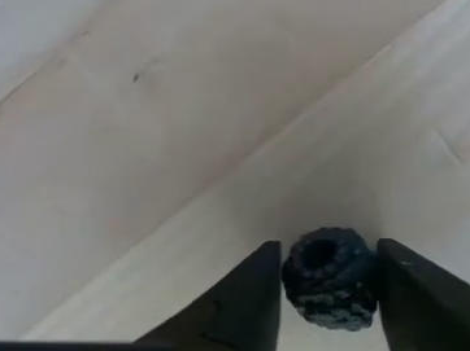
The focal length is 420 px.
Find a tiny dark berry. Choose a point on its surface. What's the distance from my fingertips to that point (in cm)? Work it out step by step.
Where the fingertips would meet: at (317, 259), depth ≈ 11.0 cm
Tiny dark berry: at (329, 277), depth ≈ 9.2 cm
Ahead = object depth - fingertip depth = 9.2 - 11.0 = -1.8 cm
Right of the fingertips ≈ 0.1 cm
Down from the fingertips ≈ 0.1 cm
Distance = sqrt(ahead^2 + right^2 + down^2) = sqrt((-1.8)^2 + 0.1^2 + 0.1^2) = 1.8 cm
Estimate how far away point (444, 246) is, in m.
0.110
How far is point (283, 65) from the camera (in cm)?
9.9
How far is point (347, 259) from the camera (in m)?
0.093
